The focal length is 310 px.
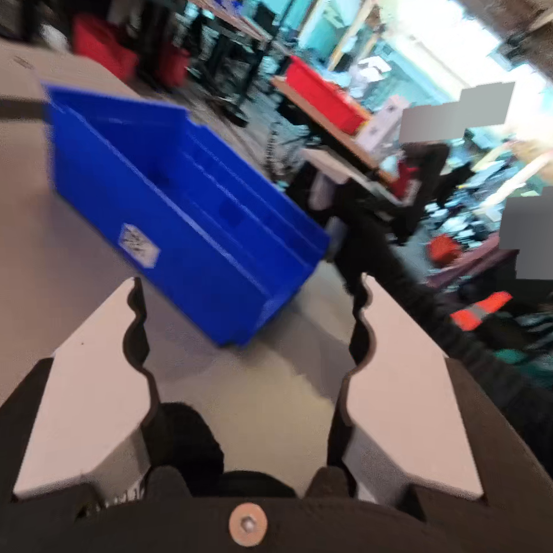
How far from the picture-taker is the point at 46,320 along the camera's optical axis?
241mm

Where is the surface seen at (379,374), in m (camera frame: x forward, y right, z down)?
(0.081, 0.026, 0.026)

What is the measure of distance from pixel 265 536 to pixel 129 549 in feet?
0.07

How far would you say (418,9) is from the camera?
5.51 meters

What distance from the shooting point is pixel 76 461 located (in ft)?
0.18

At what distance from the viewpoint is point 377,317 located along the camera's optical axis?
10.5cm

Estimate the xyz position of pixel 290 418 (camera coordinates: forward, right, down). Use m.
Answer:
(0.321, 0.013, 0.154)

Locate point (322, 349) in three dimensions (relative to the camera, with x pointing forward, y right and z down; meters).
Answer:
(0.439, 0.062, 0.108)

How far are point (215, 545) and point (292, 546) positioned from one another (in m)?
0.01

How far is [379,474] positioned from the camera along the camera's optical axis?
0.203 feet

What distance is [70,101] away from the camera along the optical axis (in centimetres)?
31.1

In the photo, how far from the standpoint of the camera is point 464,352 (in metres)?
0.41

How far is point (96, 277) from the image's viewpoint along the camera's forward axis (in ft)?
0.98

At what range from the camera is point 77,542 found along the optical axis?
0.04 m

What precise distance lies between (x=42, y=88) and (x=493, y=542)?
663 mm
